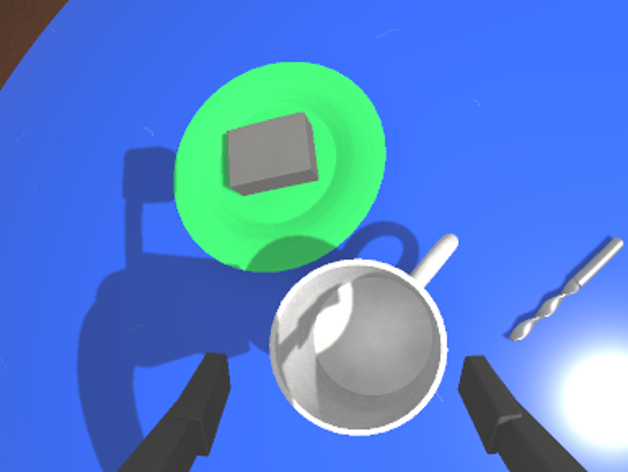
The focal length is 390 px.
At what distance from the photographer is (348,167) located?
284mm

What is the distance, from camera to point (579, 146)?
0.251 meters

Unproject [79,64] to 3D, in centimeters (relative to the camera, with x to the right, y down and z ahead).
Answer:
(-30.4, -21.7, 40.9)

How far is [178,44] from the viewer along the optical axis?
0.365 meters

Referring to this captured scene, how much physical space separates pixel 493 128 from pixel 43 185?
469mm

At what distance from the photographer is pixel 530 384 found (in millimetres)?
232

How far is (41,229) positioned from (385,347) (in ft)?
1.257

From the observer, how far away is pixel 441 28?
29.7cm

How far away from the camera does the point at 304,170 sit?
0.269 metres

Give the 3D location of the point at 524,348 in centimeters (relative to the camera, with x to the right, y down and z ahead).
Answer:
(14.6, 7.9, 23.8)

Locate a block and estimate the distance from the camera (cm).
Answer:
[271,154], 27.6 cm

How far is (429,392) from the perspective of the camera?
0.173 m

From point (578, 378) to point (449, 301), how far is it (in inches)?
4.54

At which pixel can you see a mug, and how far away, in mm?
(361, 343), 264 mm

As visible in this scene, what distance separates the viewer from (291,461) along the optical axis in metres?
0.264

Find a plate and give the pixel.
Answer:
[287, 211]
